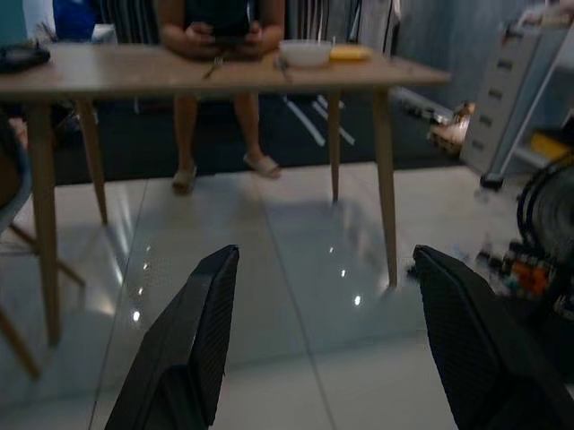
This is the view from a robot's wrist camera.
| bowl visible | Yep |
